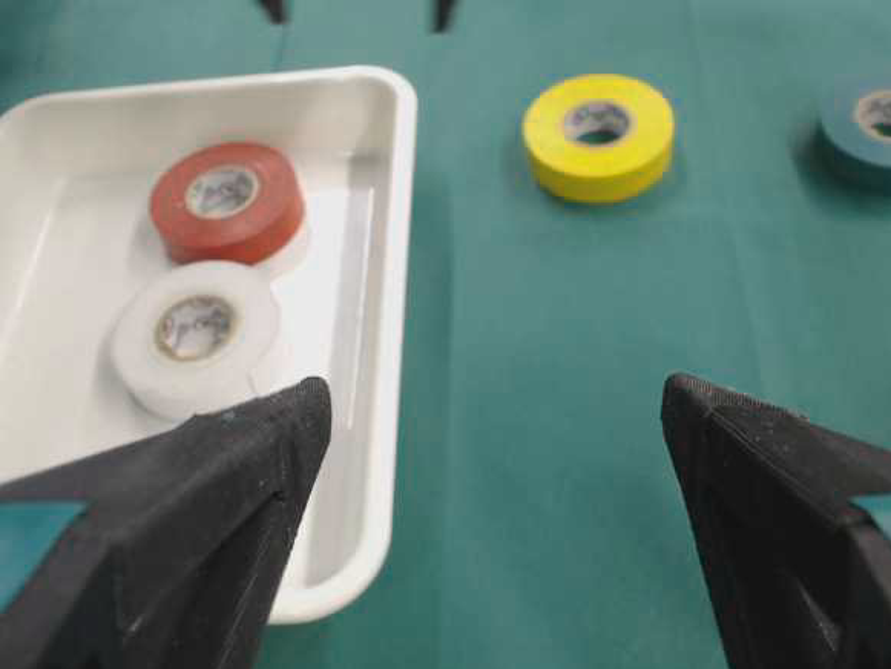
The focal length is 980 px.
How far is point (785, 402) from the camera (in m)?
0.413
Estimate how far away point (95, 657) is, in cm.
9.1
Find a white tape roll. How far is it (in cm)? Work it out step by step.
Location: (195, 341)
Edge pixels: (115, 366), (278, 311)
Span in pixels = sqrt((278 - 115)^2 + (366 - 311)^2) = 172 px
Real span ≈ 7.6 cm
Depth = focal length * real span / span in pixels = 980 * 7.6 / 172 = 43.3 cm
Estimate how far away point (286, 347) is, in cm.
44.7
